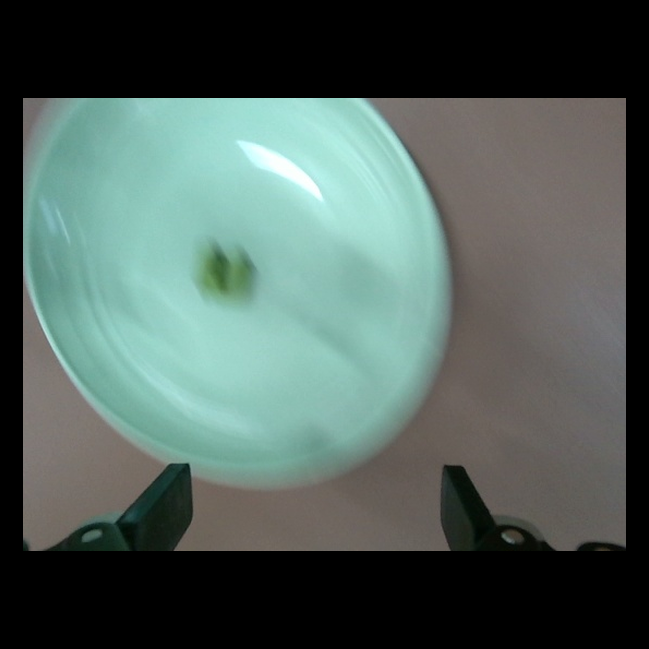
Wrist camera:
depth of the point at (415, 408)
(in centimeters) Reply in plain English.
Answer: Roughly 21.5 centimeters.
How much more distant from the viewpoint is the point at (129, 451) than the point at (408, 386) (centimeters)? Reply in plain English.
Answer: 7.5 centimeters more distance.
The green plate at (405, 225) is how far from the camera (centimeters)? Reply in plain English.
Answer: 17.3 centimeters.
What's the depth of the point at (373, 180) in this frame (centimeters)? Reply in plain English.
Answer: Roughly 17.2 centimeters.
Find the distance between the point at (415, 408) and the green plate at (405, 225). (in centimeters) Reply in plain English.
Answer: Roughly 9.4 centimeters in a straight line.
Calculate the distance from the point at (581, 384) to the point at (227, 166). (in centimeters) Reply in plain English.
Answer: It's about 19.2 centimeters.
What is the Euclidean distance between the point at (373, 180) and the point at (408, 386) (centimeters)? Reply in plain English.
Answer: It comes to 9.0 centimeters.
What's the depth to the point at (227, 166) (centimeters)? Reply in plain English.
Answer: Roughly 19.1 centimeters.
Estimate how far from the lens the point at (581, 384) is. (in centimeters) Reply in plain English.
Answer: 19.3 centimeters from the camera.
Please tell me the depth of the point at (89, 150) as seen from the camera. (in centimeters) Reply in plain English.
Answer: 19.5 centimeters, roughly.
